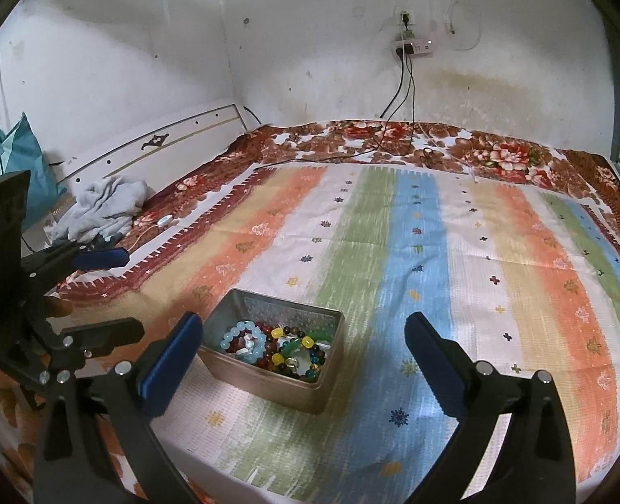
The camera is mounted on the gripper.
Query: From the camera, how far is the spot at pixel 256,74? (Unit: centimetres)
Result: 111.0 cm.
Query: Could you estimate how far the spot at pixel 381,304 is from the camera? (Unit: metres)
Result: 0.340 m.
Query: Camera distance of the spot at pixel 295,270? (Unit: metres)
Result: 0.421 m.
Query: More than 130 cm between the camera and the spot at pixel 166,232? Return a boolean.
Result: False
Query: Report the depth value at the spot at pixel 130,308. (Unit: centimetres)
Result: 35.3 cm.
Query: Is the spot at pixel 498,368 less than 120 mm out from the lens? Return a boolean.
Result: False
